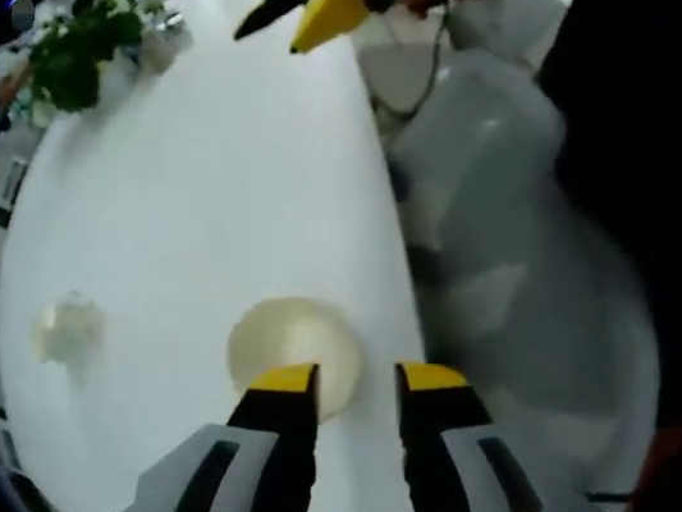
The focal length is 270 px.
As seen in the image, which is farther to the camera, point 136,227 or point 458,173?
point 136,227

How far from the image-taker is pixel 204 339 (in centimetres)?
23.8

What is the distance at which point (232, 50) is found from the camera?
401 millimetres

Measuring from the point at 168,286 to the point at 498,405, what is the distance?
0.345 metres

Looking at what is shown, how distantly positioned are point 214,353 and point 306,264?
12.9cm

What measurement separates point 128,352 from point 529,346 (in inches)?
15.96

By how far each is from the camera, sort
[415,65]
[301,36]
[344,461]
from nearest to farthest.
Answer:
[301,36] → [344,461] → [415,65]

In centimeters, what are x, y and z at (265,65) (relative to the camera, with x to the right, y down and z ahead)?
(-13.1, -31.7, 36.5)

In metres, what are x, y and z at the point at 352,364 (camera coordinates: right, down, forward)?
(0.006, 0.057, 0.137)

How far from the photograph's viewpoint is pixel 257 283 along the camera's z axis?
25.2cm

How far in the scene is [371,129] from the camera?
0.985 feet

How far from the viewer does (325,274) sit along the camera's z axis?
251mm

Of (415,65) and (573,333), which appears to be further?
(415,65)

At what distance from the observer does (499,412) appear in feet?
0.568

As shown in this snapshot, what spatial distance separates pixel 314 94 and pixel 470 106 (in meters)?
0.229

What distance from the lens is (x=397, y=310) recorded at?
0.237 metres

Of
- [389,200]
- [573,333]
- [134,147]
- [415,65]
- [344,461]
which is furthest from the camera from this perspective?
[415,65]

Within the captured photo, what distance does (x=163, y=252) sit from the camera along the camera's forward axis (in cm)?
27.0

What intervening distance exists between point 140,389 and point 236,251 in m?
0.207

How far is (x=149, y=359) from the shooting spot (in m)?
0.233

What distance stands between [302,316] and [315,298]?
0.100 m

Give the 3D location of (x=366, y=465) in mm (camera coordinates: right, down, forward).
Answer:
(21, 191, 194)

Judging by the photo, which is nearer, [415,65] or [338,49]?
[338,49]
